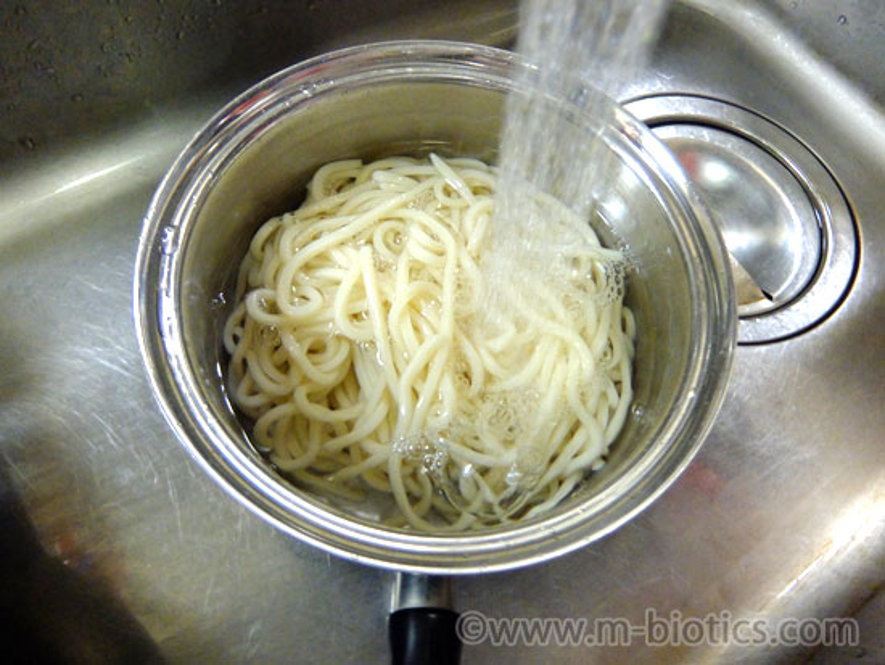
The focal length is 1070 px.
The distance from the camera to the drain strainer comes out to 518 mm.
